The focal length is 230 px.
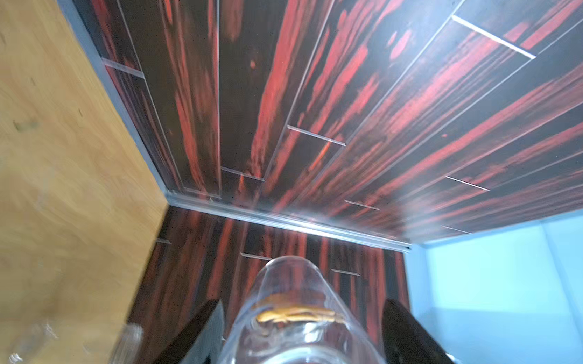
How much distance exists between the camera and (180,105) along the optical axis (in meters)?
0.398

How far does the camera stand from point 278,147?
0.465 meters

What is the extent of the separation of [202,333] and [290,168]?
1.530 ft

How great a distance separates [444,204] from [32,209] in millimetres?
742

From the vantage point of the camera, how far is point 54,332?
0.351 m

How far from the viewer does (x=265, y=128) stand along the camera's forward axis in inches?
16.54

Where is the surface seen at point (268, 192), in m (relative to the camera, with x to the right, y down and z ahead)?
(-0.064, 0.029, 0.684)

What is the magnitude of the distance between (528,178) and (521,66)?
0.941 feet

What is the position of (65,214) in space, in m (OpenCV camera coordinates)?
(-0.298, 0.039, 0.319)

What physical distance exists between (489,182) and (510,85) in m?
0.257

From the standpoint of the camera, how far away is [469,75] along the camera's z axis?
0.269m

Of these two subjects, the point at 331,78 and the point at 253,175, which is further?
the point at 253,175

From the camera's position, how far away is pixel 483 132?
1.137 feet

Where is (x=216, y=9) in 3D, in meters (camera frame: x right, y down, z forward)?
(-0.080, -0.172, 0.251)

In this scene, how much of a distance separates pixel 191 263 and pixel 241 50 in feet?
2.152

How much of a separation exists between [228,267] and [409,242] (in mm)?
706

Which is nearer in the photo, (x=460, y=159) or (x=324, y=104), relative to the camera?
(x=324, y=104)

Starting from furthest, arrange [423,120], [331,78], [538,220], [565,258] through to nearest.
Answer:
[565,258] → [538,220] → [423,120] → [331,78]

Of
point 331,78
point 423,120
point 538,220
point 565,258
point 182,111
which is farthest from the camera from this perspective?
point 565,258

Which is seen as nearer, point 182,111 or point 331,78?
point 331,78

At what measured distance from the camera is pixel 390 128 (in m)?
0.370

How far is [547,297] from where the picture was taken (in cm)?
74.0

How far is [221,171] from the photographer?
1.994 ft
